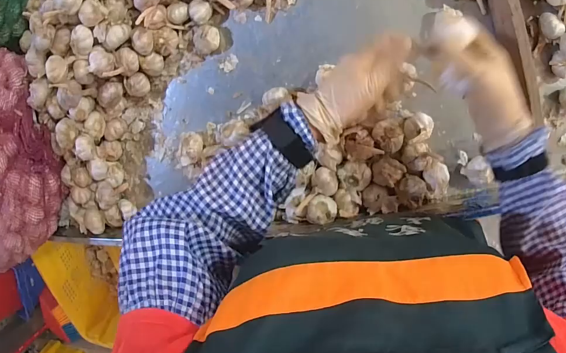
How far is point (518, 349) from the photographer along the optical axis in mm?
176

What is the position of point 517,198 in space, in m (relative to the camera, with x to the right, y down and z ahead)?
(0.256, 0.032, 0.340)

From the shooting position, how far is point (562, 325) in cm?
19.3

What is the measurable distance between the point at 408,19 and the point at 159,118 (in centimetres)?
46.3

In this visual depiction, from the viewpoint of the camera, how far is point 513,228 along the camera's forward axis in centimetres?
35.8

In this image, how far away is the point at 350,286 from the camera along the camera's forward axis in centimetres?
24.2

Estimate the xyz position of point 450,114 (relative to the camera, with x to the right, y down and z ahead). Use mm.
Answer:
(259, -96, 513)

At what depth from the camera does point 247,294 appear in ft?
0.836

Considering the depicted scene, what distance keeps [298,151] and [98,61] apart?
39.5cm

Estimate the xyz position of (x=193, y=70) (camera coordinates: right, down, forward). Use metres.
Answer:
(-0.162, -0.172, 0.591)

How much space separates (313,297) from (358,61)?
24.0 centimetres

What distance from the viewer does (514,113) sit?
0.321 meters

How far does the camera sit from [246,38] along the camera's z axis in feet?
1.809

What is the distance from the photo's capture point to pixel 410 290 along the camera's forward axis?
0.766 ft

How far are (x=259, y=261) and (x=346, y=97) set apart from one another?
0.180 m

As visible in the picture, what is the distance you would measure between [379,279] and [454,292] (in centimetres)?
5.4

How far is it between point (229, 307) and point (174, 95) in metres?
0.451

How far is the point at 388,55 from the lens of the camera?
348 mm
